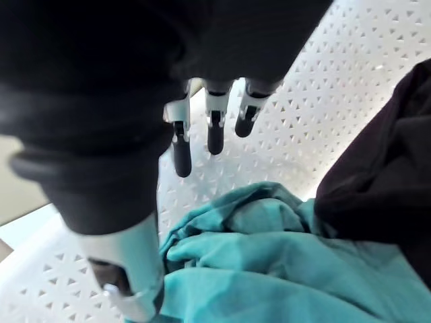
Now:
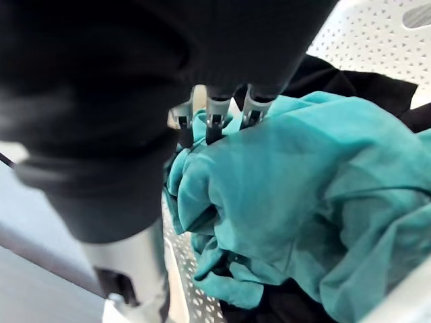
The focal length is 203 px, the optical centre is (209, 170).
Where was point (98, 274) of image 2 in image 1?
on the gripper
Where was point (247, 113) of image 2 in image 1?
on the gripper
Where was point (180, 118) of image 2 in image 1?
on the gripper
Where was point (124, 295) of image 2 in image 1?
on the gripper
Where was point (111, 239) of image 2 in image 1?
on the gripper
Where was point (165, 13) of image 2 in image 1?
on the gripper
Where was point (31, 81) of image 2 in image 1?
on the gripper
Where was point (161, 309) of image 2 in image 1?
on the gripper
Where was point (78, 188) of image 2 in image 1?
on the gripper
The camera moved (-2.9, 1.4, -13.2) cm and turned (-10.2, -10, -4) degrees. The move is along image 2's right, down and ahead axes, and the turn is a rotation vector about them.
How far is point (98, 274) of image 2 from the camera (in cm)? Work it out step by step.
Same point in image 1: it moves with the camera, so can't triangulate
Depth ≈ 6.5 cm
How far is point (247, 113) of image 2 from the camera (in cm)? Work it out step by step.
Same point in image 1: it moves with the camera, so can't triangulate
Depth ≈ 11.2 cm
